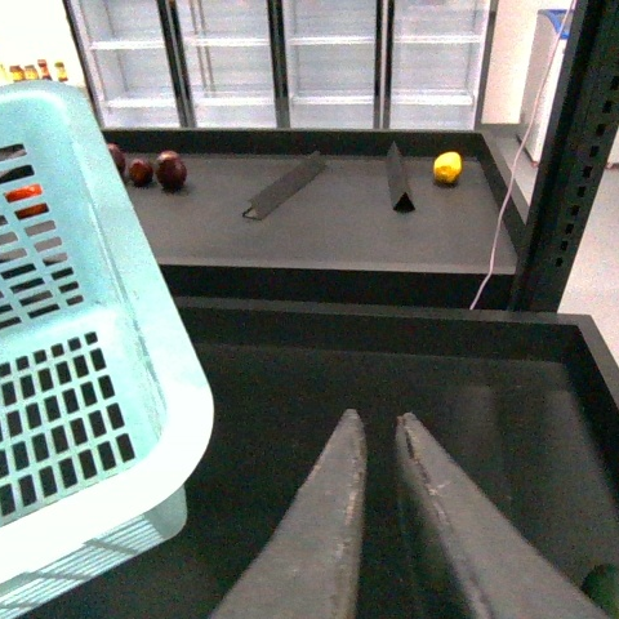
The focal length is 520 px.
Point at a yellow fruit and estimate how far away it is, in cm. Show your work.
Position in the image: (448, 167)
Opposite edges: (447, 151), (447, 186)
Size in pixels = 186 - 151 = 35 px
Physical size ≈ 8.7 cm
Distance = focal length × physical size / size in pixels = 520 × 8.7 / 35 = 129.3 cm
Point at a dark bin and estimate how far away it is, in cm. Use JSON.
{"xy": [593, 388], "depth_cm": 64.6}
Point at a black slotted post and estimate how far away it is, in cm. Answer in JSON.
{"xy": [580, 143], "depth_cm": 59.5}
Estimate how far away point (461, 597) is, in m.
0.065
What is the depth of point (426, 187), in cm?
123.2
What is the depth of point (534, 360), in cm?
74.6
